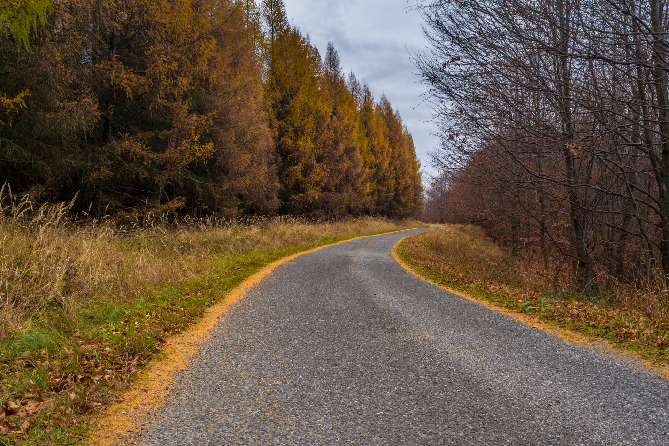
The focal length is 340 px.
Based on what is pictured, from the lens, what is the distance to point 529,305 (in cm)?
587

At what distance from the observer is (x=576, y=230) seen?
8.58 metres

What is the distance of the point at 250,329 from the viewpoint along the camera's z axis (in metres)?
4.63

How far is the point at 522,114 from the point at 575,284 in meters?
4.99

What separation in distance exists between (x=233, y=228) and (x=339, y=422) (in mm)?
11001

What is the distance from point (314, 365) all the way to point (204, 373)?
1.07 metres

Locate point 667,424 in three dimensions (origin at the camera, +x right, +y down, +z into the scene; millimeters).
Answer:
(2392, 1447, 2479)

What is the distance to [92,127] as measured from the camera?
8.86 metres

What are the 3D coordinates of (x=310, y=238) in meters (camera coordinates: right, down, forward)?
(-1.17, 0.75, 16.95)

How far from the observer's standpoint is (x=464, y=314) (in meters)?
5.52

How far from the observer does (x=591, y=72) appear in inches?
238

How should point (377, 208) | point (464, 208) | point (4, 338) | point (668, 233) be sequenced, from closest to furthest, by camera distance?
point (4, 338) < point (668, 233) < point (464, 208) < point (377, 208)

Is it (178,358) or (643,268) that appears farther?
(643,268)

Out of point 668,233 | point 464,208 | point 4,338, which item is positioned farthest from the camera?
point 464,208

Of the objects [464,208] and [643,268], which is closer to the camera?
[643,268]

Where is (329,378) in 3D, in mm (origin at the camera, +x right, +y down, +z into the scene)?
(-44, 1459, 3225)

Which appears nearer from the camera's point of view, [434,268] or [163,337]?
[163,337]

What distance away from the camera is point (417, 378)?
324 centimetres

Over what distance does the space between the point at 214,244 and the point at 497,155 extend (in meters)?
8.48

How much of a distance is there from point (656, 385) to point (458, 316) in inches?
96.7

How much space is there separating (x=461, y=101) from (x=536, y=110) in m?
1.65

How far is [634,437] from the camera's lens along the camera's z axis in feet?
7.64

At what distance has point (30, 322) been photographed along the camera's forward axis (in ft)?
13.3
